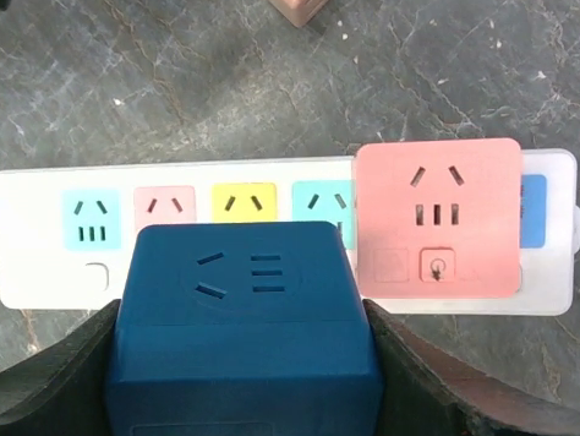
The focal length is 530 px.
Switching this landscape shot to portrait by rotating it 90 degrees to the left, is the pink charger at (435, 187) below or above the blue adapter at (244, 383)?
above
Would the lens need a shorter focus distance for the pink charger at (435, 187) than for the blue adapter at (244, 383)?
no
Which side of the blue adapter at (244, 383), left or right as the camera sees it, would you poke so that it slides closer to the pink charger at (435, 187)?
left
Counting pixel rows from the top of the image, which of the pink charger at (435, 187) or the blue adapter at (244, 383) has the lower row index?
the pink charger
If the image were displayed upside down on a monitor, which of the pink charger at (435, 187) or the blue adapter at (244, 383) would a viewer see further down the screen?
the pink charger
